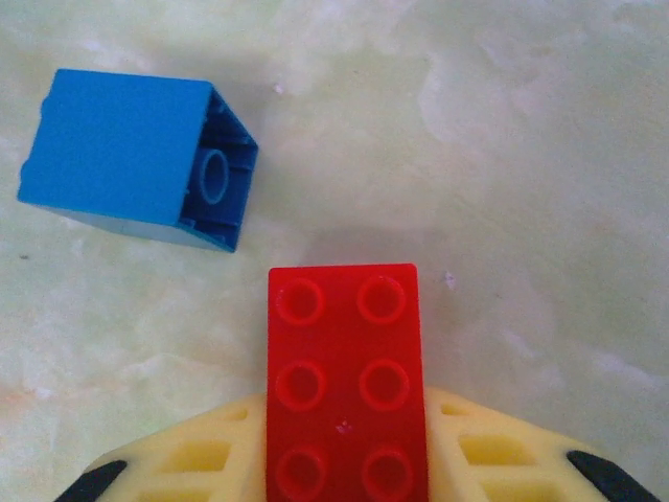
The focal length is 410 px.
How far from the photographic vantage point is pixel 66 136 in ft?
0.287

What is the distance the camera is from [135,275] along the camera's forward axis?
0.114 m

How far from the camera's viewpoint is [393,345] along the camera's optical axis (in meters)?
0.080

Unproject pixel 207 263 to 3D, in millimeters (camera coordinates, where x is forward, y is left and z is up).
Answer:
(111, 36, -3)

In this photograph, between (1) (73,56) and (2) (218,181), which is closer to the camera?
(2) (218,181)

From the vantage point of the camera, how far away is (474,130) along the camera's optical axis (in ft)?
0.352

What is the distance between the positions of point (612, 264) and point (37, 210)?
0.160 metres

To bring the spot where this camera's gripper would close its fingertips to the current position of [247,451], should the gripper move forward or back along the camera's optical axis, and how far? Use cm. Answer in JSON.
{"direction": "back", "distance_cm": 2.6}

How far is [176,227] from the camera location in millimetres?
82

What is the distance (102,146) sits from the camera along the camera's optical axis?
0.281 feet

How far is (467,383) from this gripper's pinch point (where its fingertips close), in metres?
0.030

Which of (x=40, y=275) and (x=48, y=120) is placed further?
(x=40, y=275)

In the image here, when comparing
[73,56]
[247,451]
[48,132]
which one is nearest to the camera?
[247,451]

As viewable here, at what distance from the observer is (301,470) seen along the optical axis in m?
0.076

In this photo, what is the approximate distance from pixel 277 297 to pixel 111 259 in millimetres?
63

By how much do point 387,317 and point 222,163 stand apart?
0.176ft

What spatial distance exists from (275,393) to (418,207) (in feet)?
0.190

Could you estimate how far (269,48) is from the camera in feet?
0.395

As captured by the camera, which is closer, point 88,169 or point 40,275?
point 88,169

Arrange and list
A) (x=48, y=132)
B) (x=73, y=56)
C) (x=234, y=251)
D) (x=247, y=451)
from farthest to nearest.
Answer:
(x=73, y=56) → (x=234, y=251) → (x=48, y=132) → (x=247, y=451)

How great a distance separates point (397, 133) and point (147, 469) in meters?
0.093

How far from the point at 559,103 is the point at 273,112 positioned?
77mm

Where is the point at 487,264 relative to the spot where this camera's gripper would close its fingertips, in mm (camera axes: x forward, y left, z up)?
(8, -36, 33)

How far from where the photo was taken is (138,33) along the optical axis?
0.128 m

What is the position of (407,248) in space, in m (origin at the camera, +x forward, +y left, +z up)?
(0.104, -0.018, 0.001)

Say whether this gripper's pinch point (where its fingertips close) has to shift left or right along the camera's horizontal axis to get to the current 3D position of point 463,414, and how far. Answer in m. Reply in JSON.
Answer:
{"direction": "right", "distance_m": 0.022}

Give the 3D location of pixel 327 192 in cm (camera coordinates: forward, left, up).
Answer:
(11.0, 0.3, 1.6)
